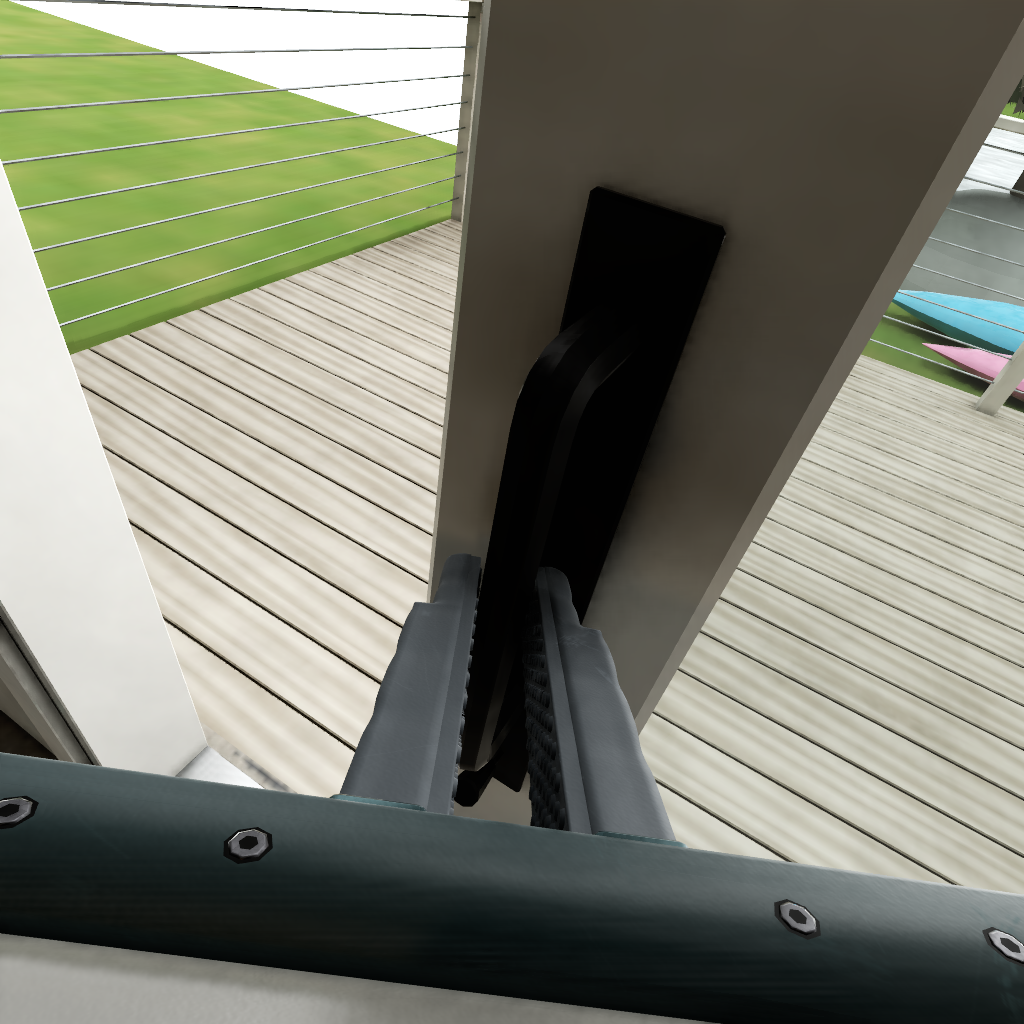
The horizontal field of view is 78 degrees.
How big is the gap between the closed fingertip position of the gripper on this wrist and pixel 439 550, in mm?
68

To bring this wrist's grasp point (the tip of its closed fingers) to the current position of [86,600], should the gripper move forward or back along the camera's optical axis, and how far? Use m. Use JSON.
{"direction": "forward", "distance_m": 0.542}

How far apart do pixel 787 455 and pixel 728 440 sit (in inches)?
0.62

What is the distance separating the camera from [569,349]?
138 mm

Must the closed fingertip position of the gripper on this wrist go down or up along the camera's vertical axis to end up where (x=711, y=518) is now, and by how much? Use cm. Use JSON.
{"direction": "up", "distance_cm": 2.5}

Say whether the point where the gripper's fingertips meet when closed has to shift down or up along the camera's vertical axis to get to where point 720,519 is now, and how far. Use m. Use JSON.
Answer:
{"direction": "up", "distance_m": 0.025}

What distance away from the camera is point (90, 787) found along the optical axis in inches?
2.68

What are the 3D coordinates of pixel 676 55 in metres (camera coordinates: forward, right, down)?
(0.134, 0.035, -0.098)

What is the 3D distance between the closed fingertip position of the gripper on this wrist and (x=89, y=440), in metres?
0.642

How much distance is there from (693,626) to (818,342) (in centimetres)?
10.8

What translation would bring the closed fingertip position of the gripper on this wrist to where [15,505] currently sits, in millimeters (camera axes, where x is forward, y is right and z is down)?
(415, -491, -34)

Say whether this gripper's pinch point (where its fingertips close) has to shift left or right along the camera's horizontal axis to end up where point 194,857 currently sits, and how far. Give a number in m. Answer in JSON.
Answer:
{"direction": "left", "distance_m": 0.028}

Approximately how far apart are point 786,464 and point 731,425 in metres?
0.019

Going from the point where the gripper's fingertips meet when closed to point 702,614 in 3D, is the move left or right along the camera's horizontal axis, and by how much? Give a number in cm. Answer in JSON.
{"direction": "right", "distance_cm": 6.9}

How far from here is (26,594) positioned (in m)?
0.676

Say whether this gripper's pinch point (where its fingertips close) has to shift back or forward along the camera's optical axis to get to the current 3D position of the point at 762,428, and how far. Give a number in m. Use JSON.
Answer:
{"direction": "back", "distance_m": 0.039}

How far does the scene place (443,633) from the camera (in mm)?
142

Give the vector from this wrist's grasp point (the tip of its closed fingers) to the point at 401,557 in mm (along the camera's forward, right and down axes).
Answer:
(1351, -272, 86)

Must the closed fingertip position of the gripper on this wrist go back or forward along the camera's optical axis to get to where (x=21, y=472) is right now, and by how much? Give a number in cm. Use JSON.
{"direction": "forward", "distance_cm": 40.6}

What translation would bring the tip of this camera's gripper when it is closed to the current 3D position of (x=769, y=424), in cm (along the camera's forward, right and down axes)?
(-4.0, 7.2, -5.1)
